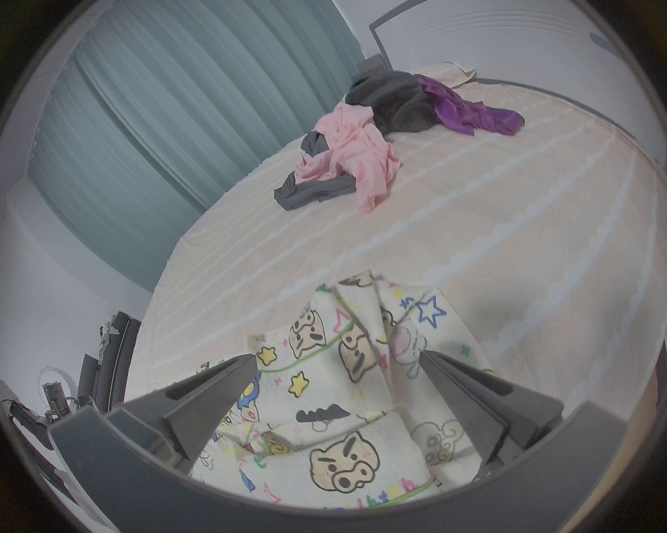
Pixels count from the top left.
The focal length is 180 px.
- Less than 0.057 m between the lens and the spot at pixel x=325, y=369? Return JSON.
- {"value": false}
- distance from the spot at pixel x=197, y=361 to the spot at pixel x=226, y=254? In m, please. Return JSON.
- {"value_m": 0.263}
- How far back from the lens is the spot at pixel x=398, y=178? In m, please. Return JSON.
- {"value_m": 0.257}
- Looking at this photo, what's the depth of the spot at pixel x=486, y=203? In m, please. Return JSON.
- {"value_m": 0.160}
- what depth is the spot at pixel x=197, y=361 at
In m, please. Return JSON.
- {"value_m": 0.244}
- Is the spot at pixel x=337, y=126 at a shallower depth than the spot at pixel x=467, y=186? Return JSON.
- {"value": false}
- does the camera sit more than 0.2 m from the spot at pixel x=226, y=254
Return JSON.
- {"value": true}
- Next, the distance between the spot at pixel x=398, y=178 and the spot at pixel x=325, y=369. In m, please. Return JSON.
- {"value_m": 0.276}
